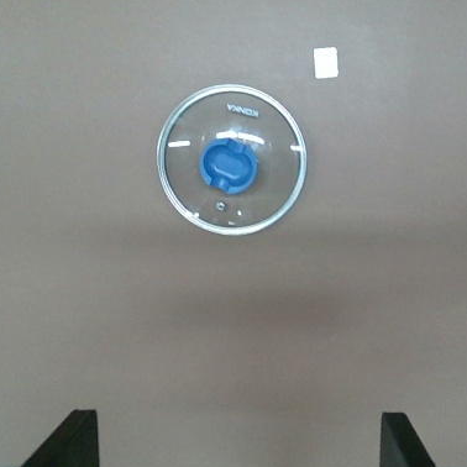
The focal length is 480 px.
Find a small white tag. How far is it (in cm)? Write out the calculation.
Position in the image: (326, 62)
Endpoints: (325, 47), (325, 78)
Size in the image = 78 - 47 = 31 px
Real size ≈ 3.3 cm
Depth = focal length × real size / size in the image = 480 × 3.3 / 31 = 51.1 cm
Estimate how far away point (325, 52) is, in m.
0.528
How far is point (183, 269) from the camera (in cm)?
58.5
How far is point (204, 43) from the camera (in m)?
0.528
